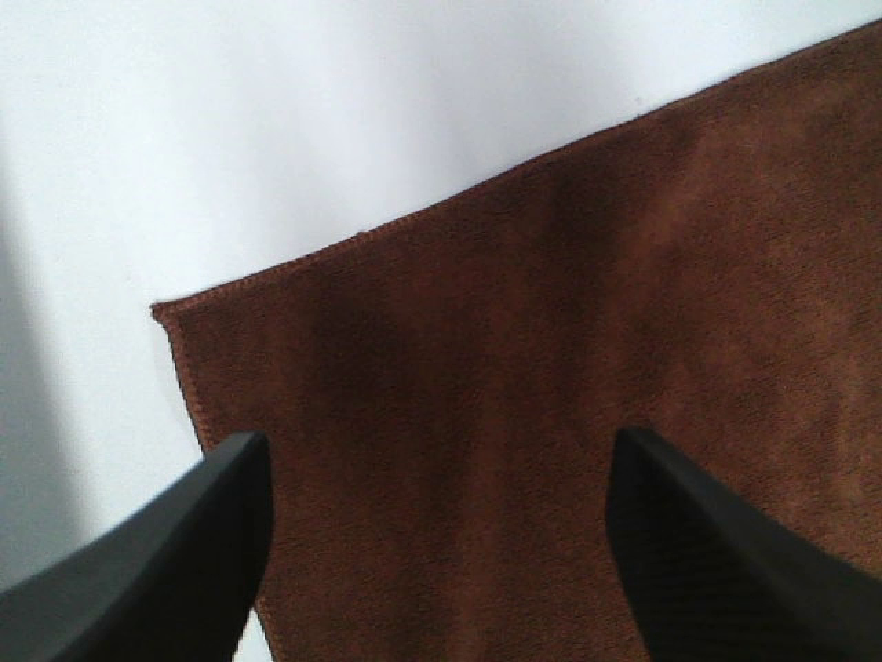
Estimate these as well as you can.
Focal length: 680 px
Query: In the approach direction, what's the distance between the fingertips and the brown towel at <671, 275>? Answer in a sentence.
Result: The remaining forward travel before the fingers are even with the brown towel at <671, 275> is 4.3 in.
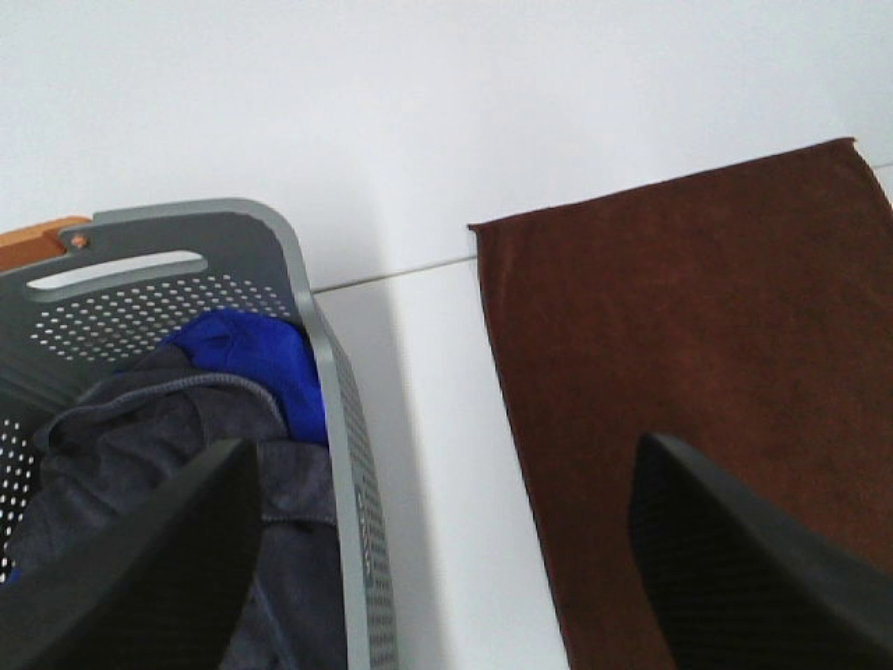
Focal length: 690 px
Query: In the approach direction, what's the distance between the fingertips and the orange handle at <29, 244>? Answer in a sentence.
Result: The remaining forward travel before the fingers are even with the orange handle at <29, 244> is 11.2 in.
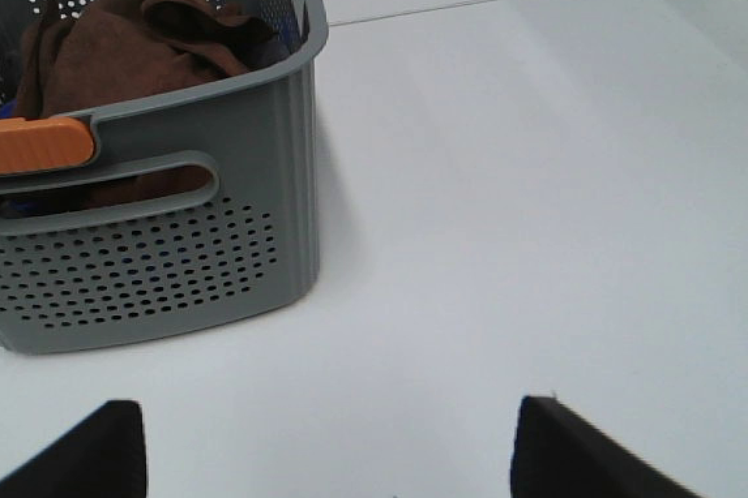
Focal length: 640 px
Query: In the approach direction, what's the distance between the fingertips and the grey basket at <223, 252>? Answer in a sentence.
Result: The remaining forward travel before the fingers are even with the grey basket at <223, 252> is 10.3 in.
